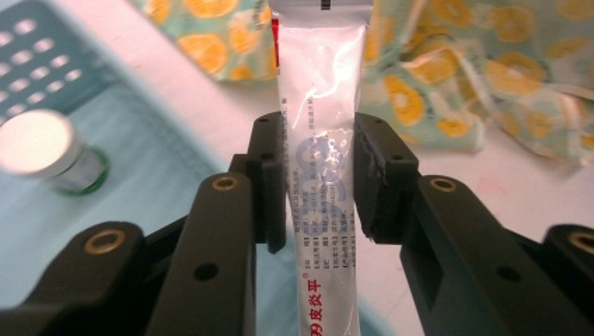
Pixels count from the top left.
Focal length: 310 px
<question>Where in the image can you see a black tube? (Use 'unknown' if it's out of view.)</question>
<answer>unknown</answer>
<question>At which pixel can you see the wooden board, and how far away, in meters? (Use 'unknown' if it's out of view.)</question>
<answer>unknown</answer>
<question>Tell me if the white tube is beyond 0.2 m from the camera. (Use 'unknown' if it's out of view.)</question>
<answer>no</answer>
